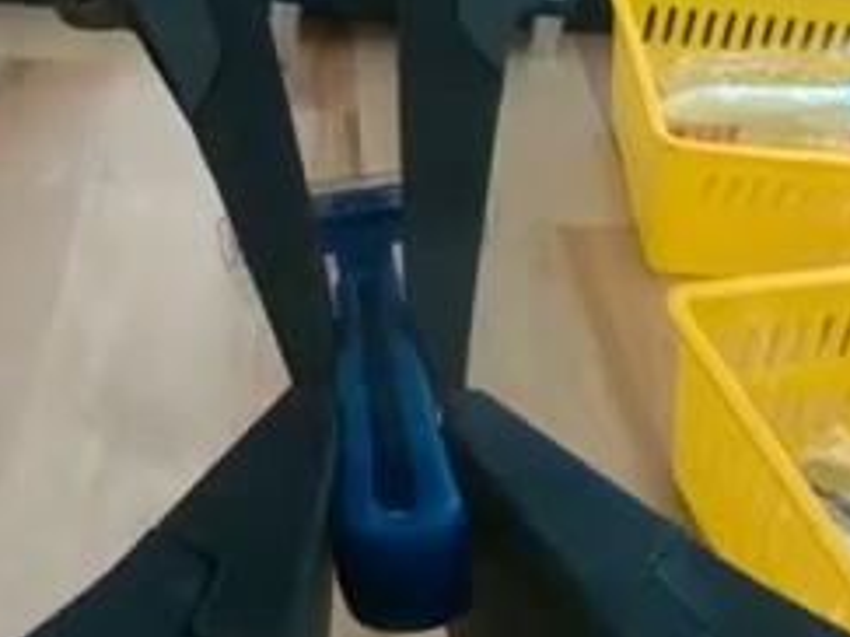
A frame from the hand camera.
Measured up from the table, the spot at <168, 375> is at 0 millimetres.
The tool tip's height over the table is 147 millimetres.
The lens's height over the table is 230 millimetres.
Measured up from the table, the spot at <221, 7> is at 166 millimetres.
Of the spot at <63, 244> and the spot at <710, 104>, the spot at <63, 244> is lower.
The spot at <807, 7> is 52 millimetres above the table.
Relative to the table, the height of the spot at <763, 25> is 43 millimetres.
